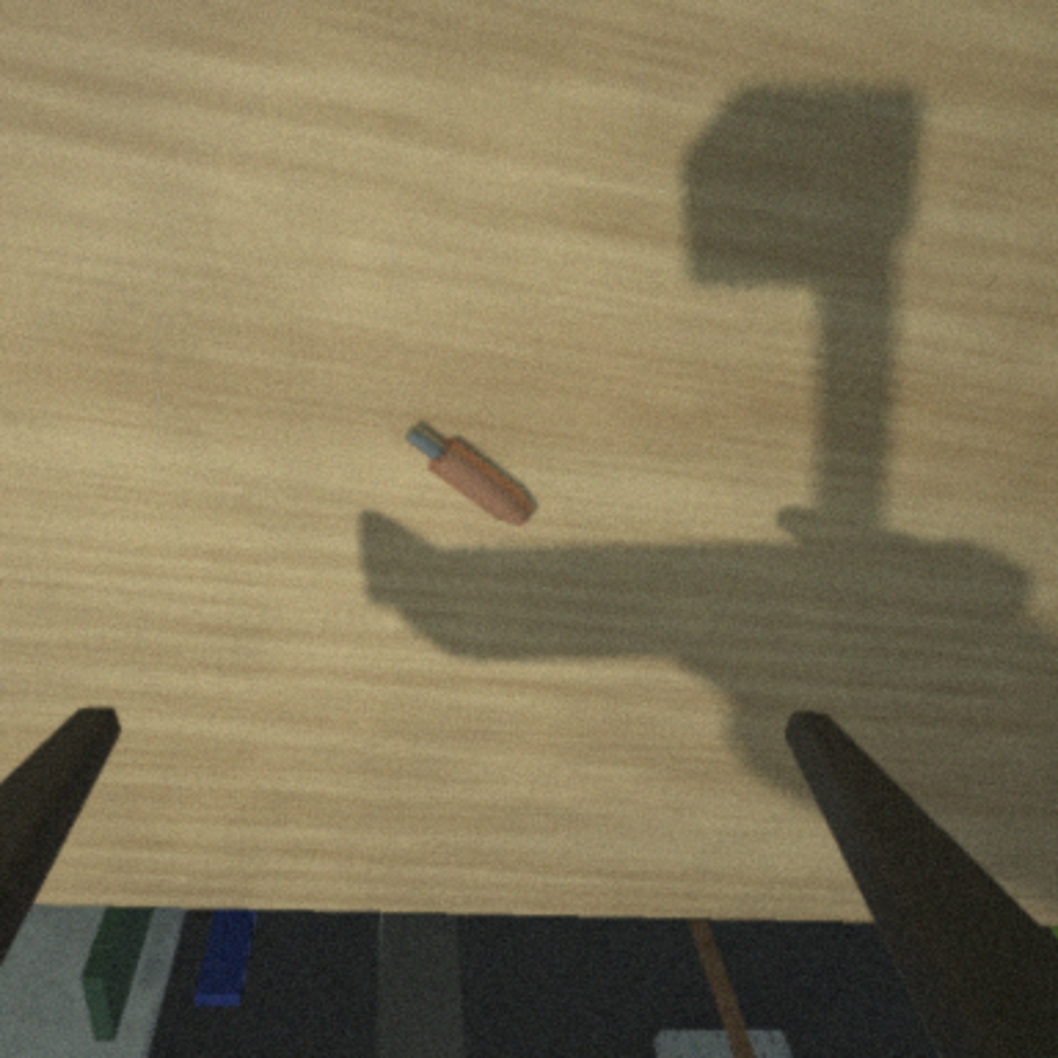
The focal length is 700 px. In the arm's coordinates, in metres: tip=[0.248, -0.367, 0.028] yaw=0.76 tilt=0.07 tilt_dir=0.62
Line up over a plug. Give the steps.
Plug: pixel (472, 478)
Going straight down, the gripper lands at: (433, 450)
Offset right in the image ≈ 0.010 m
Offset up in the image ≈ -0.008 m
Image right, in the arm's axes = (cos(yaw), sin(yaw)) = (cos(0.76), sin(0.76)) = (0.725, 0.689)
Image up, in the arm's axes = (-sin(yaw), cos(yaw)) = (-0.689, 0.725)
Move = offset right × image right + offset up × image up = 0.010 × (0.725, 0.689) + (-0.008) × (-0.689, 0.725) = (0.013, 0.001) m
Target = tip + move = (0.248, -0.367) + (0.013, 0.001) = (0.261, -0.366) m
Length of the move = √(0.013² + 0.001²) = 0.013 m
Lined up before the move (within 0.02 m)? 0.013 < 0.02, so yes
